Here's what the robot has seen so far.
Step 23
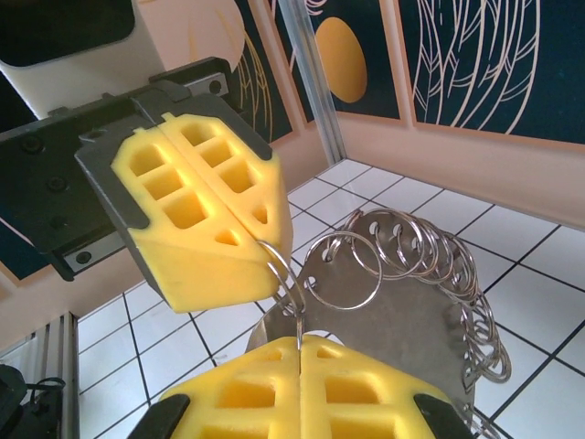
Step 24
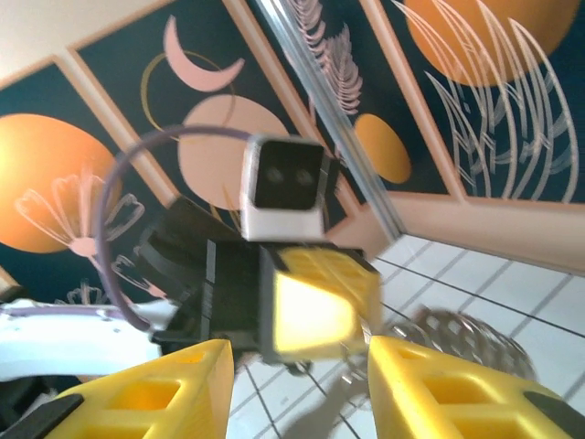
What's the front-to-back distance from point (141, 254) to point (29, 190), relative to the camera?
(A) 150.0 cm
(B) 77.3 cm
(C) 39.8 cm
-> (C) 39.8 cm
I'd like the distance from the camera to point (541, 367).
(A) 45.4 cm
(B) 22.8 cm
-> (A) 45.4 cm
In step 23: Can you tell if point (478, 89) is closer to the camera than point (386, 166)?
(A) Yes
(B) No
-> (A) Yes
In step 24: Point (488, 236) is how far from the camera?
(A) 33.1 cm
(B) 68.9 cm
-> (B) 68.9 cm
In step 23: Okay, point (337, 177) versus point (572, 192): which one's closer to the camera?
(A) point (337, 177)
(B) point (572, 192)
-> (B) point (572, 192)
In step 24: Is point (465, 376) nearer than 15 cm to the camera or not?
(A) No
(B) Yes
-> (B) Yes
